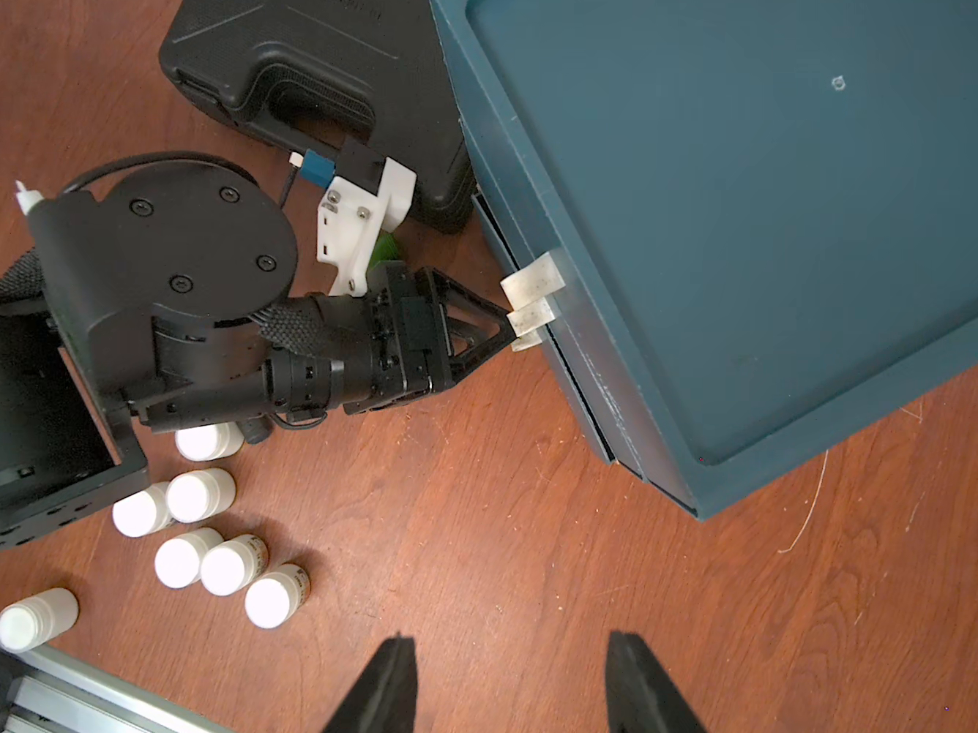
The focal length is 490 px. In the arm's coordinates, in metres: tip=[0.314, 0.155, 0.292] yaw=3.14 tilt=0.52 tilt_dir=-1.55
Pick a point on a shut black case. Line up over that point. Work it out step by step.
Shut black case: at (308, 47)
Going straight down, the gripper lands at: (529, 484)
Error right in the image ≈ -0.147 m
Error up in the image ≈ 0.275 m
Image right, in the arm's axes = (cos(yaw), sin(yaw)) = (cos(3.14), sin(3.14)) = (-1.000, 0.002)
Image up, in the arm's axes = (-sin(yaw), cos(yaw)) = (-0.002, -1.000)
Move = error right * image right + error up * image up = -0.147 * (-1.000, 0.002) + 0.275 * (-0.002, -1.000) = (0.146, -0.275) m
Goal = tip + move = (0.314, 0.155) + (0.146, -0.275) = (0.460, -0.120) m
Length of the move = sqrt(0.146^2 + (-0.275)^2) = 0.311 m
Lined up before the move (within 0.02 m)? 0.311 >= 0.02, so no
